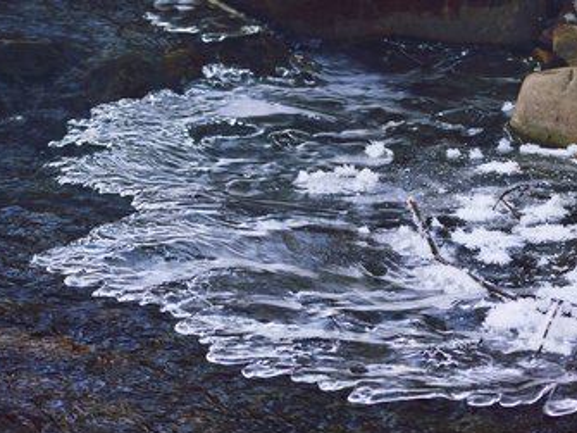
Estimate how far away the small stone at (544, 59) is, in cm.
963.3
